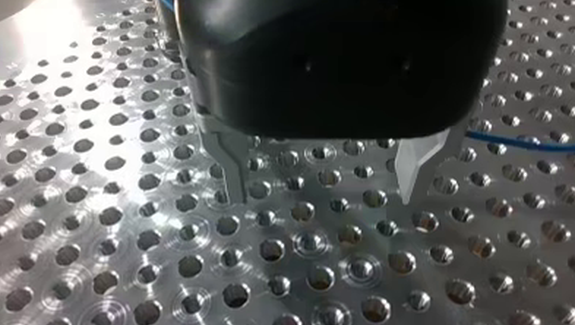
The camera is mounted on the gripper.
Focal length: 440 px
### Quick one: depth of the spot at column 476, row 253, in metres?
0.152 metres.

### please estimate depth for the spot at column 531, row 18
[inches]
About 9.8 inches.

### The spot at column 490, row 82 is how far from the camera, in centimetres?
It's 21.2 centimetres away.

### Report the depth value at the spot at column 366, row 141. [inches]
7.5 inches from the camera.

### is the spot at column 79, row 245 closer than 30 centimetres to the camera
yep

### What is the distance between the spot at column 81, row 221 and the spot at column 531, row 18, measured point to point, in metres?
Roughly 0.251 metres.

